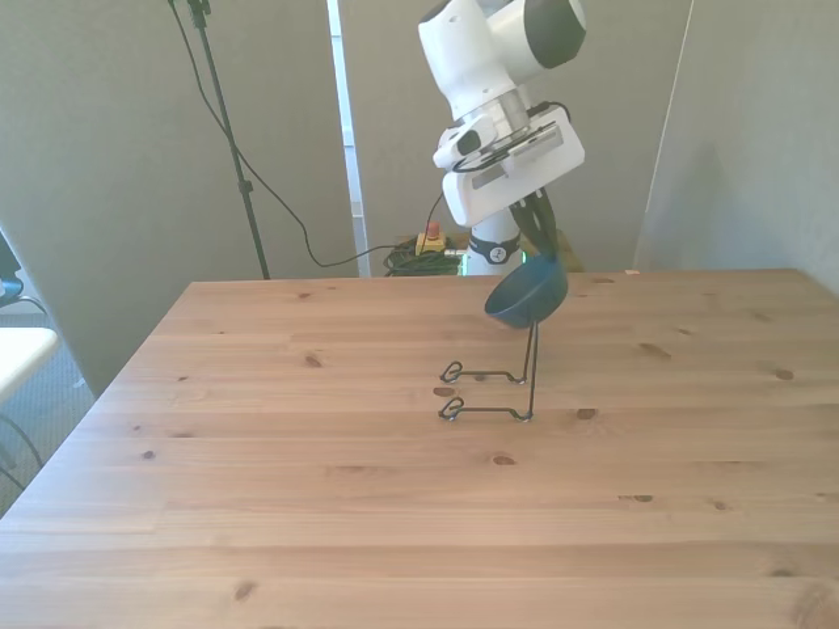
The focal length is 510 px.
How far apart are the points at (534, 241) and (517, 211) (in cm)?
5.2
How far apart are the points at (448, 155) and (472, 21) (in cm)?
15.1
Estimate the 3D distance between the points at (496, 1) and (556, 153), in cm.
31.6
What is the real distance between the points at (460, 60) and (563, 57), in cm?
14.2
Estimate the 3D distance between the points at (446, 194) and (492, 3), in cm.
37.7
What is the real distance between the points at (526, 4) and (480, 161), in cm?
20.0
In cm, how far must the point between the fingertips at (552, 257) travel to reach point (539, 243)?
3.3
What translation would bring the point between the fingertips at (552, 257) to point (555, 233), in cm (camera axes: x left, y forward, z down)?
0.0, -1.6, -3.0
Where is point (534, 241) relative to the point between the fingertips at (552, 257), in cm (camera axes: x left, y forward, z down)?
2.7, -0.8, -2.1
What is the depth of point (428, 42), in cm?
61.4
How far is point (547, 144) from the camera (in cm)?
67.1
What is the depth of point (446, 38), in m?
0.598
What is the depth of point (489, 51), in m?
0.604
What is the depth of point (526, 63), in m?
0.657
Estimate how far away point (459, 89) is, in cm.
62.0
